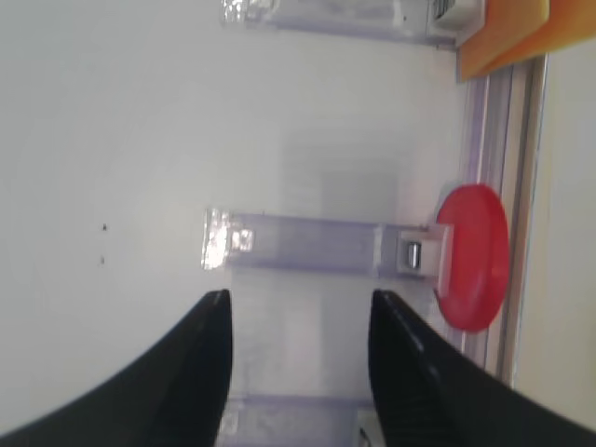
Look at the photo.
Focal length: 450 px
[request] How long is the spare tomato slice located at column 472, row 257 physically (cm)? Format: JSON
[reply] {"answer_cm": 7.9}
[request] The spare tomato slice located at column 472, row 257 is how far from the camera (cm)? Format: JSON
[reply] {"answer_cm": 23.9}
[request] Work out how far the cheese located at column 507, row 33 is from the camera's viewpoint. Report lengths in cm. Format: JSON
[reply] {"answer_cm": 23.6}
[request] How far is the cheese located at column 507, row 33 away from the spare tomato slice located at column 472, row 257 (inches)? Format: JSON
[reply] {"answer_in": 4.6}
